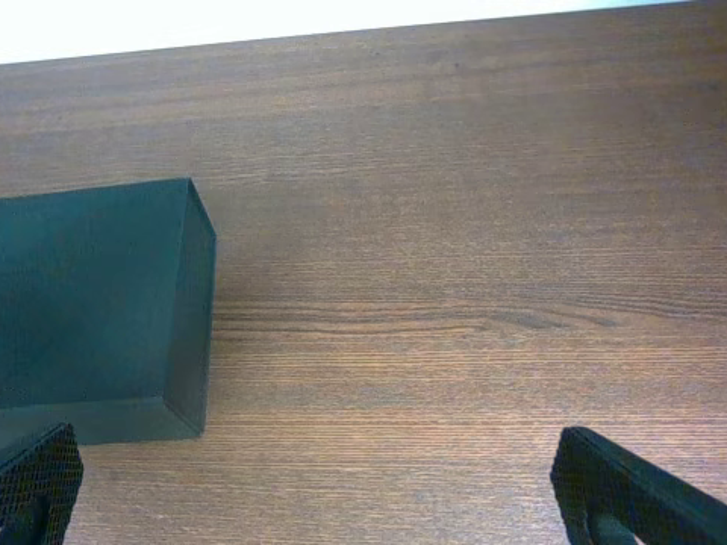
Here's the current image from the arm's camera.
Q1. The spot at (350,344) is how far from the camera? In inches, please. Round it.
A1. roughly 15 in

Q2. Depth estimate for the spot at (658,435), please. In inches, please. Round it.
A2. roughly 14 in

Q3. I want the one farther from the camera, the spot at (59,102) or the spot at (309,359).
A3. the spot at (59,102)

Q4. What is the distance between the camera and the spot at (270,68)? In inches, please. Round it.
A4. roughly 23 in

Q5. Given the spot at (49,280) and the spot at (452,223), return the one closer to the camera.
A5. the spot at (49,280)

